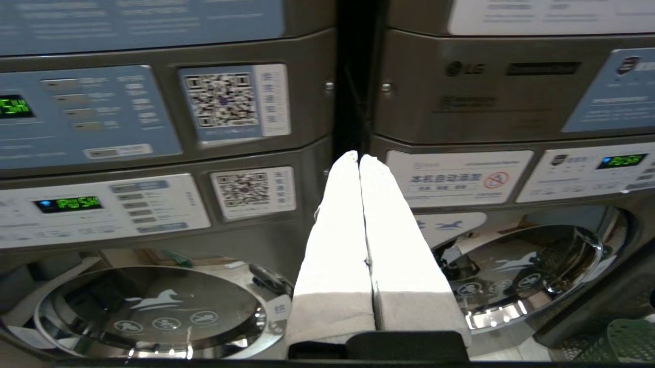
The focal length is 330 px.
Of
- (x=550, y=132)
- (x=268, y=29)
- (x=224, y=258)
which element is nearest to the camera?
(x=268, y=29)

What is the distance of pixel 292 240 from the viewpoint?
1.813ft

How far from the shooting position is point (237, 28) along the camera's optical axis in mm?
293

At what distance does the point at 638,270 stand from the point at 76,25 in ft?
3.859

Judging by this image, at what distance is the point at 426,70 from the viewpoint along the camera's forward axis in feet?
1.141

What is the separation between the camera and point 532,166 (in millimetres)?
464

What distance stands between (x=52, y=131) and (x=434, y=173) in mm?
438

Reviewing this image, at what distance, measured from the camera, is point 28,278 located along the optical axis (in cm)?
52.2

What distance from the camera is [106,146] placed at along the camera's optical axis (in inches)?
13.83

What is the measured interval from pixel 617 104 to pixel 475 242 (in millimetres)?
302

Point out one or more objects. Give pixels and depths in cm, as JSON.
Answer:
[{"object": "washer door", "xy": [517, 270], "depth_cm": 73.6}, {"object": "laundry basket", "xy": [626, 339], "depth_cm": 102.8}]

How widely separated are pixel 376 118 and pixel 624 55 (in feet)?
0.867

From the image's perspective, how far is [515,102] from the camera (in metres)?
0.380

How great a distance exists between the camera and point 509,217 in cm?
55.4

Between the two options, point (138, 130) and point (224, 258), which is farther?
point (224, 258)

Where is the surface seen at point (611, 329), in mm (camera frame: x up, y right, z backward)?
(-431, 857, -1003)

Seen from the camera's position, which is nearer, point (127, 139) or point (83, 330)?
point (127, 139)

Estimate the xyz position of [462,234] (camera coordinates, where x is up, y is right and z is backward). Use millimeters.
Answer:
(-81, 230, -571)
